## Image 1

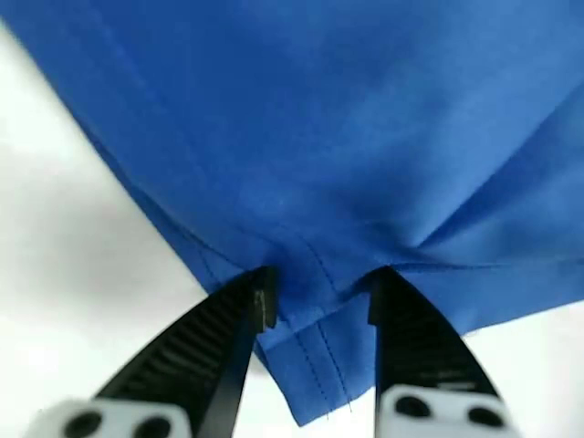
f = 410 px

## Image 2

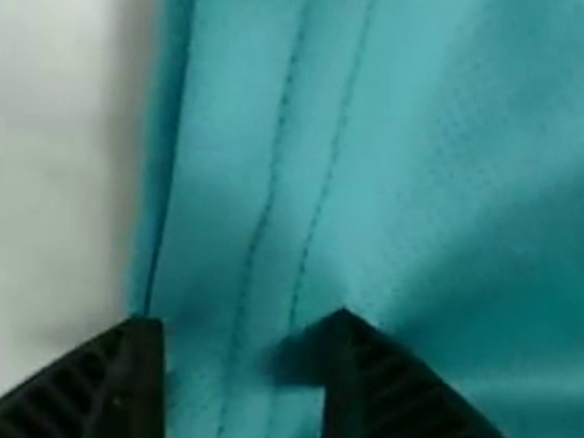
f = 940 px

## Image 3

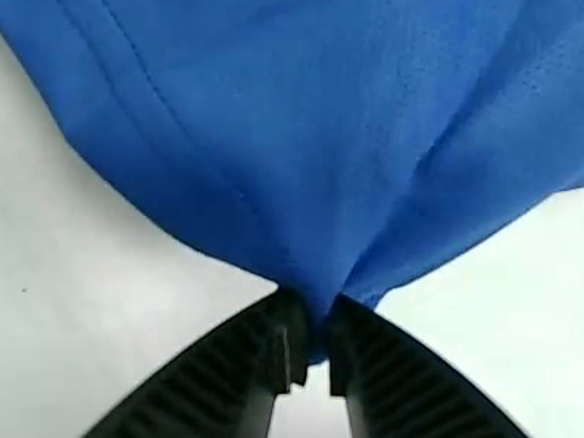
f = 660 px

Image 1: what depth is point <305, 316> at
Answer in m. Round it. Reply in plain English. Depth: 0.14 m.
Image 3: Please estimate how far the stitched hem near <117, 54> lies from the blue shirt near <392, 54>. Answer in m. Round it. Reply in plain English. About 0.06 m.
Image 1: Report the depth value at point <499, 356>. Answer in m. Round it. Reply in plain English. Maybe 0.15 m.
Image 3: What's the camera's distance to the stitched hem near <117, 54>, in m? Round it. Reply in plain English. Looks like 0.15 m.
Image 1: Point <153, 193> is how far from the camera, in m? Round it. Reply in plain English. Looks like 0.11 m.
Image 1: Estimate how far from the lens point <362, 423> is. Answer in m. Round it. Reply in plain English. 0.16 m from the camera.
